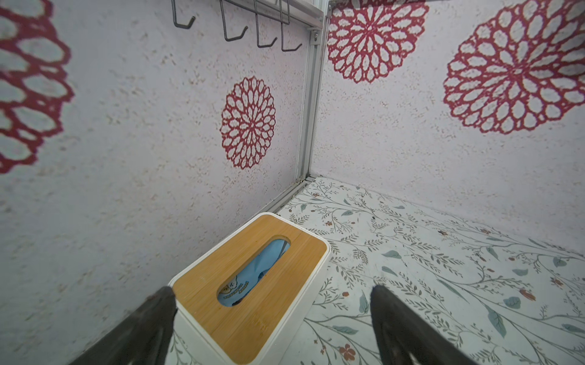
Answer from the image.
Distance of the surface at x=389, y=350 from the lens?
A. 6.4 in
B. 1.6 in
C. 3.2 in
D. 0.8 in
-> C
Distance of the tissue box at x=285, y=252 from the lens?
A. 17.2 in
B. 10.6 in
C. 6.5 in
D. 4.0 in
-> B
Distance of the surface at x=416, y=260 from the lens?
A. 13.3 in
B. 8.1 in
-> A
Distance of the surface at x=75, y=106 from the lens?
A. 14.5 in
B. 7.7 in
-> B
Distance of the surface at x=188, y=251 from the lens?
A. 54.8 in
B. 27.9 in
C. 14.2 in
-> C
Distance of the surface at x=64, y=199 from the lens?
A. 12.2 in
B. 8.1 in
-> B
